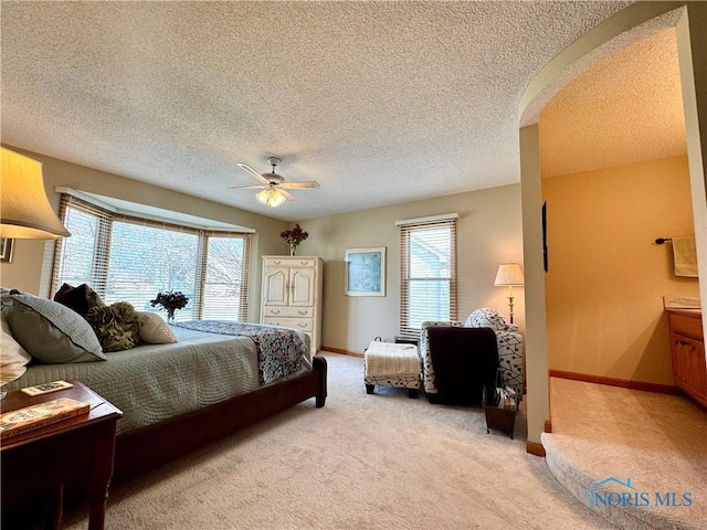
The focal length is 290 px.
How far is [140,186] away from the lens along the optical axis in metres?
3.81

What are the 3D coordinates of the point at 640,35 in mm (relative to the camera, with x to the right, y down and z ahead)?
(1444, -1155, 1464)

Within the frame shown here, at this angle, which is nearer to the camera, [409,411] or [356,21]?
[356,21]

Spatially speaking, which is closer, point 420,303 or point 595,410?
point 595,410

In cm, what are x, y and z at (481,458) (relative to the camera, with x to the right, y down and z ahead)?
(84, 128, 192)

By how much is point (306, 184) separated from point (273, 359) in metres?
1.64

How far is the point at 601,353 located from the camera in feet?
10.7

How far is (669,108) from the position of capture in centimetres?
222

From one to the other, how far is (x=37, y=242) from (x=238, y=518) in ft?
11.5

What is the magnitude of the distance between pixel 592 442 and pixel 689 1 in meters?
2.46

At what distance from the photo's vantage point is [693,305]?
113 inches

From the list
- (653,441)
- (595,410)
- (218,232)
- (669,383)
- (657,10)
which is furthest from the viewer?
(218,232)

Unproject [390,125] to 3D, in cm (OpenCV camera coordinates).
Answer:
(31, -116, 242)

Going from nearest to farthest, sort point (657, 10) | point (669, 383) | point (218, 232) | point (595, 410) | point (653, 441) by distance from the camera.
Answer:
1. point (657, 10)
2. point (653, 441)
3. point (595, 410)
4. point (669, 383)
5. point (218, 232)

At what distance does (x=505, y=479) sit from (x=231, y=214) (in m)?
4.84

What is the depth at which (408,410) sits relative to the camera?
8.84ft

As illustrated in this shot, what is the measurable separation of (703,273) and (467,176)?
97.5 inches

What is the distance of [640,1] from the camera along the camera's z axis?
1.41 metres

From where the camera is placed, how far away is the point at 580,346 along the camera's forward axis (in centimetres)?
337

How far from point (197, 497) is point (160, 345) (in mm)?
932

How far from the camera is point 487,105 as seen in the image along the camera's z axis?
214 cm

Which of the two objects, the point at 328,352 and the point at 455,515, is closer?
the point at 455,515

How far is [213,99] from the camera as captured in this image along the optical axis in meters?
2.12
